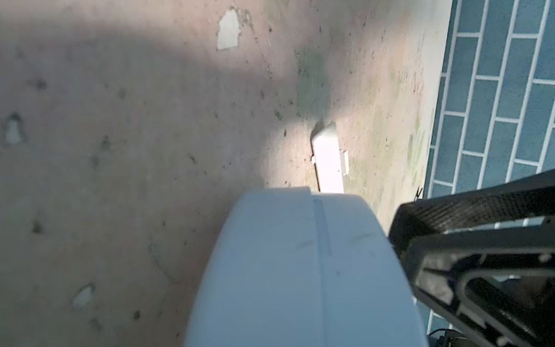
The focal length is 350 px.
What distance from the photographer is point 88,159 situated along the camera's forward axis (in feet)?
0.242

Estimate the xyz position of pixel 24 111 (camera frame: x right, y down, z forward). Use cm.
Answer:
(-4.4, -1.0, 6.3)

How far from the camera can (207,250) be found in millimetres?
112

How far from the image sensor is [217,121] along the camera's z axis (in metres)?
0.104

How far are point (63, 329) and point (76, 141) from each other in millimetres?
37

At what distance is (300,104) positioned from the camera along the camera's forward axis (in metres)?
0.147

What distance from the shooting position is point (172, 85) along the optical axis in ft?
0.289

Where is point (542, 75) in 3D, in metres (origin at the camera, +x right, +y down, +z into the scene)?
(0.416, -0.144, 0.510)

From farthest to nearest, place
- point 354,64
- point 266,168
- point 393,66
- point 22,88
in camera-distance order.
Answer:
point 393,66 > point 354,64 > point 266,168 > point 22,88

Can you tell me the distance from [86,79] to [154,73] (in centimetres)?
1.6

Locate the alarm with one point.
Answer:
(299, 312)

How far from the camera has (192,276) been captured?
108 mm

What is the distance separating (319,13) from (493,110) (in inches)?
21.41

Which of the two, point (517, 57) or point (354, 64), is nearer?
point (354, 64)

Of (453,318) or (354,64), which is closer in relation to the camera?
(453,318)

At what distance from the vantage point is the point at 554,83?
0.504m

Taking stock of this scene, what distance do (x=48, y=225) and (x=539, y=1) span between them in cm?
65.4

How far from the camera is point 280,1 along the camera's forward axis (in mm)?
120
